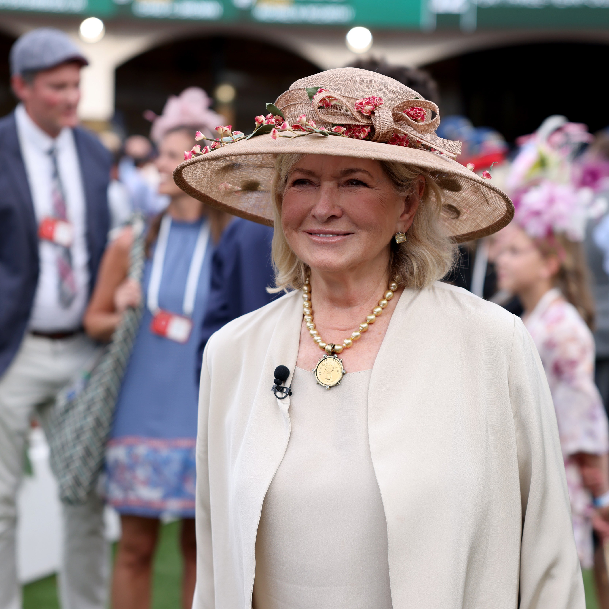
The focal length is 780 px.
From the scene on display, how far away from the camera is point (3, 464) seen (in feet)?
11.1

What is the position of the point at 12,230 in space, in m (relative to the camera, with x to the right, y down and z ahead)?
(-1.27, -0.32, 3.37)

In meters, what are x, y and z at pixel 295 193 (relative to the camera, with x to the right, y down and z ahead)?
(-0.02, -0.25, 1.77)

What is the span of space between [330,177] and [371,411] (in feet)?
1.70

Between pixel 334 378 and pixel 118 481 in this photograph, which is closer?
pixel 334 378

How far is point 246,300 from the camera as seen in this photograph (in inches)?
109

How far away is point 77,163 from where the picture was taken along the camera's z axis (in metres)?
3.71

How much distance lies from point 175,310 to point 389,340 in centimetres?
176

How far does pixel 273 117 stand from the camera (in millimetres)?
1776

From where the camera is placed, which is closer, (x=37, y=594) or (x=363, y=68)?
(x=363, y=68)

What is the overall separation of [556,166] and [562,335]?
99cm

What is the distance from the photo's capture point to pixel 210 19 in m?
11.4

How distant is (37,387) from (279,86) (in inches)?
466

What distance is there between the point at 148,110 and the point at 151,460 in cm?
1139

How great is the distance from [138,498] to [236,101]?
38.0 feet

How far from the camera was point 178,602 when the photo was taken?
3.97 meters

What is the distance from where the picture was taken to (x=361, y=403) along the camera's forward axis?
5.55ft

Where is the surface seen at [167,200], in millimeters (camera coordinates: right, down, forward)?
(-1255, -949, 7121)

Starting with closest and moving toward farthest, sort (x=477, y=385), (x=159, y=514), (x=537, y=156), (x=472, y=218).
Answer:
(x=477, y=385) → (x=472, y=218) → (x=159, y=514) → (x=537, y=156)

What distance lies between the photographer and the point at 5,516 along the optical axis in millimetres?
3311

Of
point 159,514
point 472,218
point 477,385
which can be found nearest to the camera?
point 477,385

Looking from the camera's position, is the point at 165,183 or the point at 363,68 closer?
the point at 363,68

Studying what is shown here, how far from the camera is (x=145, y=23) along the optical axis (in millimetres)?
12250
